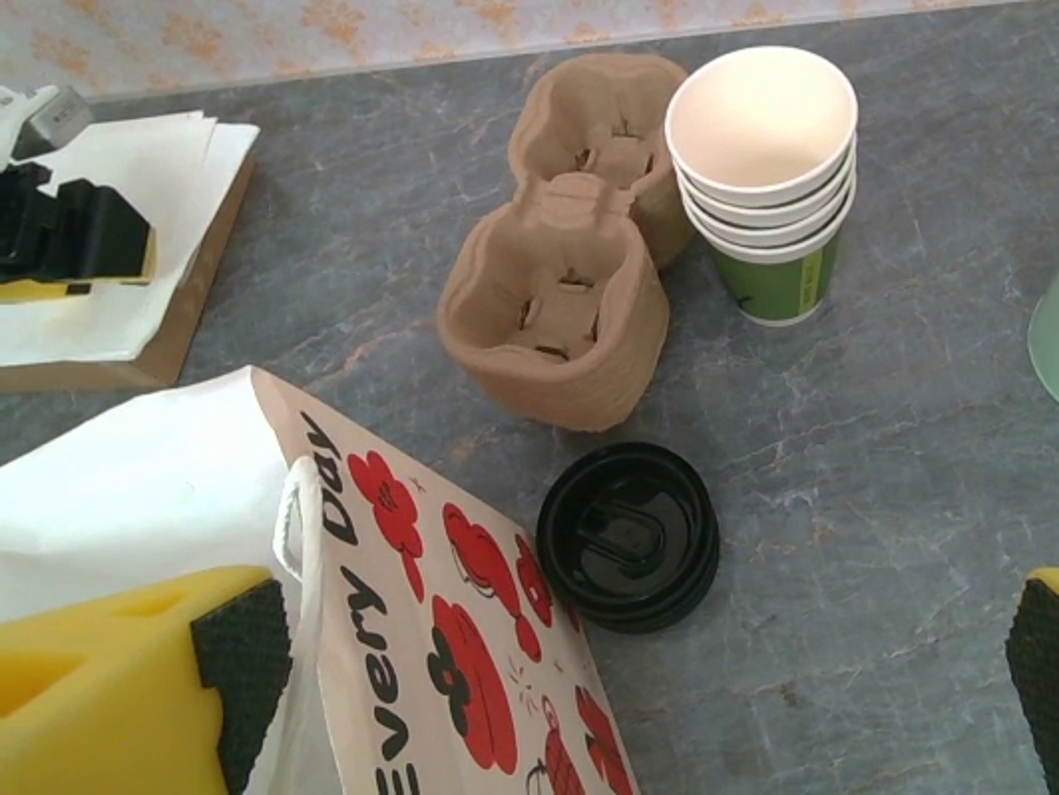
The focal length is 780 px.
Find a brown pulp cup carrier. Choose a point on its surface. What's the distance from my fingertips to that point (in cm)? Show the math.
Where the fingertips would meet: pixel (648, 603), depth ~ 9.3 cm
Brown pulp cup carrier: pixel (554, 305), depth ~ 44.3 cm
Ahead = object depth - fingertip depth = 44.3 - 9.3 = 35.0 cm
Right of the fingertips ~ -5.2 cm
Down from the fingertips ~ -3.8 cm
Total distance = sqrt(ahead**2 + right**2 + down**2) = sqrt(35.0**2 + (-5.2)**2 + (-3.8)**2) = 35.6 cm
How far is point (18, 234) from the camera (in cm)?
41.4
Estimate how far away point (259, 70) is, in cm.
72.2
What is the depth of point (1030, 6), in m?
0.568
